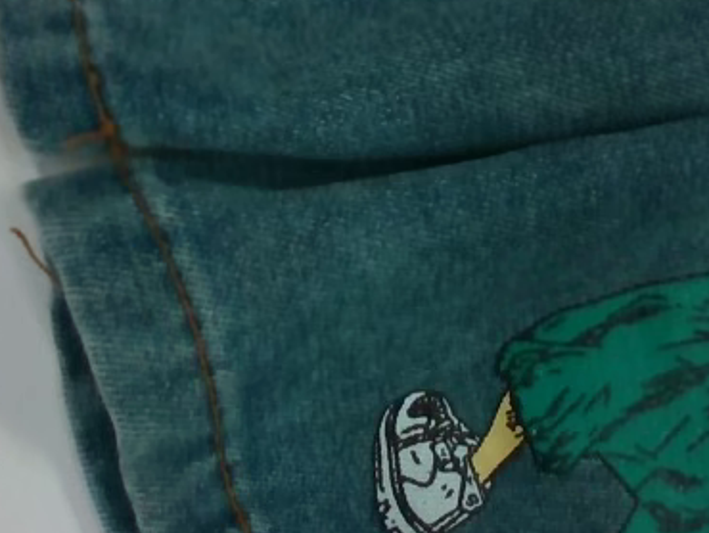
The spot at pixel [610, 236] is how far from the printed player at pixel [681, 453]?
4.3 centimetres

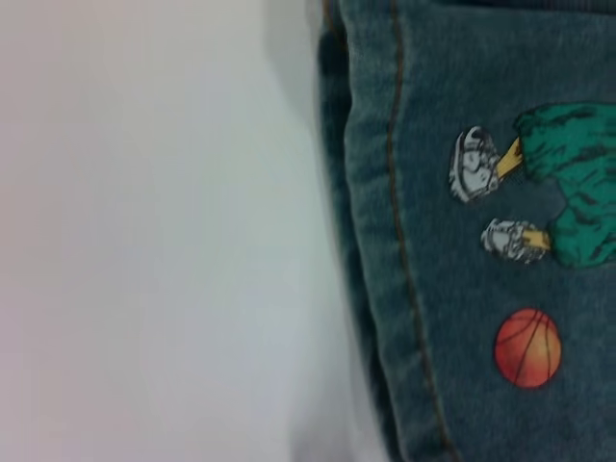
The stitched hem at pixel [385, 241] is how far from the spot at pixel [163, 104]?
8.4 centimetres

